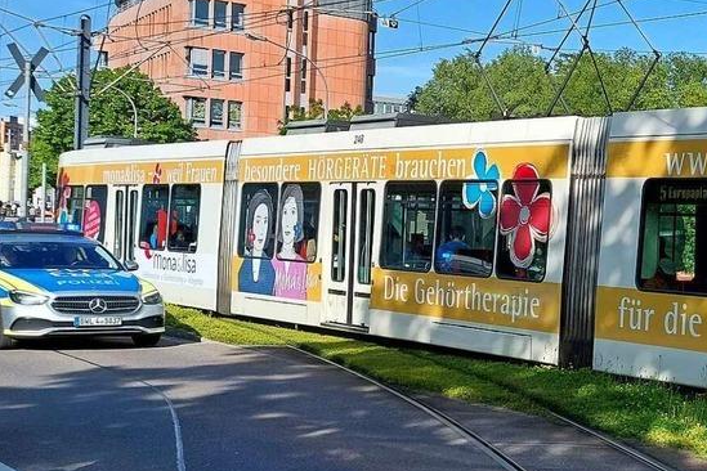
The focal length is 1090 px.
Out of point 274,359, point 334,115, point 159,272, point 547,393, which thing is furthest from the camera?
point 334,115

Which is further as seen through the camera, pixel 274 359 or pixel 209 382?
pixel 274 359

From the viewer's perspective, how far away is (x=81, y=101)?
3136 cm

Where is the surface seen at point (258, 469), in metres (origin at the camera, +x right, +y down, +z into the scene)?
(-0.68, 1.66, 7.74)

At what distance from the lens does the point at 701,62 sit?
7303 centimetres

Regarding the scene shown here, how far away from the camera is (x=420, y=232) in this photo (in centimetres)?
1512

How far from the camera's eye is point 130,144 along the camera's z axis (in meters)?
25.4

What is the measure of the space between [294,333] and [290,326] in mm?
1338

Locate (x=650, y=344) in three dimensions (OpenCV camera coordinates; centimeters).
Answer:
(323, 118, 1183)

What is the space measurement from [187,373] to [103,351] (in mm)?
2373

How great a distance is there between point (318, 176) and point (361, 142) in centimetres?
115

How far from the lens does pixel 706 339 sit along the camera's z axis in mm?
11259

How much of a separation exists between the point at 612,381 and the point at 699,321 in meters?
1.19

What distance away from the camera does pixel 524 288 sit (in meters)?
13.4

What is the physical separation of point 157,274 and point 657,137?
12184 millimetres

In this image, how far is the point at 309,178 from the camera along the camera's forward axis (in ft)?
57.2

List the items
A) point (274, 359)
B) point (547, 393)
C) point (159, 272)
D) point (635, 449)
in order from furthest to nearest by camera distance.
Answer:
point (159, 272), point (274, 359), point (547, 393), point (635, 449)

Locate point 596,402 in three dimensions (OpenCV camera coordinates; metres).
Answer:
(2.41, 1.65, 10.78)

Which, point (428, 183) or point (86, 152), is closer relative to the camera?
point (428, 183)

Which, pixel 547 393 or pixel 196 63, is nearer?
pixel 547 393

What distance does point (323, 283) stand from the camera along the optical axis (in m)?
16.9

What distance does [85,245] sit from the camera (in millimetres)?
16101

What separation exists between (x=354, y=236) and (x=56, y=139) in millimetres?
48837
